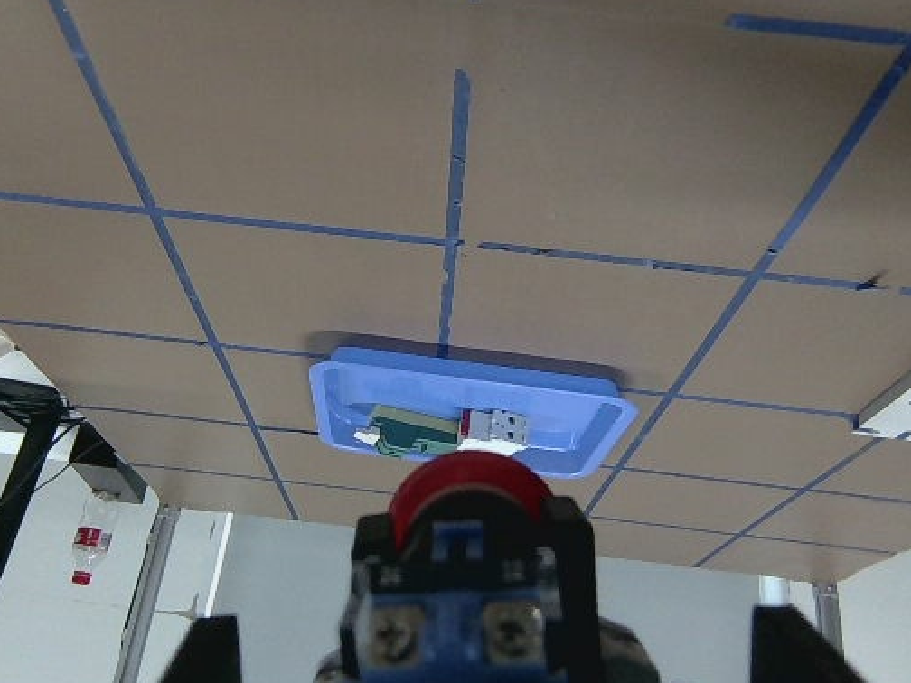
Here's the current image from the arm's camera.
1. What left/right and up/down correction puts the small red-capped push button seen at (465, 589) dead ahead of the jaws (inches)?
left by 0.2 inches and up by 0.5 inches
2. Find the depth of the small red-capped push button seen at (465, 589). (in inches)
roughly 5.8 inches
